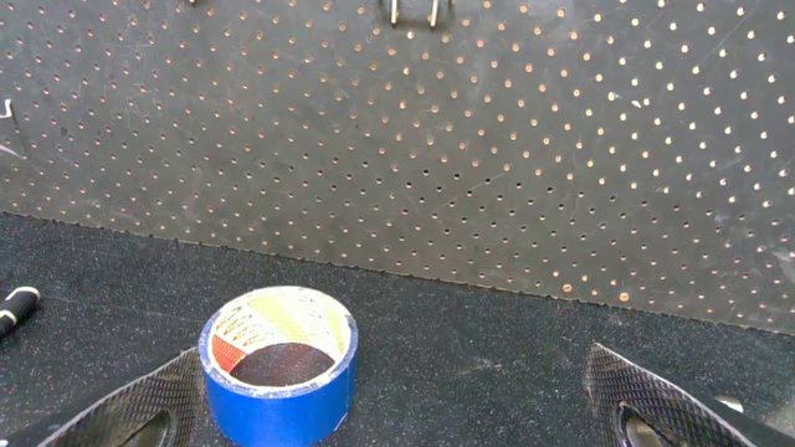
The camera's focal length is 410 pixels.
- fingertips to the tape roll at (280,365), full move in tool frame pls
a) left 3.3 in, down 5.7 in and forward 5.1 in
b) left 3.3 in, up 5.7 in and forward 5.1 in
c) right 3.3 in, down 5.7 in and forward 5.1 in
d) right 3.3 in, up 5.7 in and forward 5.1 in
- a)
- Does the TCP fall short of the pegboard at (498,148) after 5.1 in along its heading?
a) Yes
b) No
- a)
- Identify whether the pegboard at (498,148) is left or right of the gripper in the image.
a) left
b) right
- b)
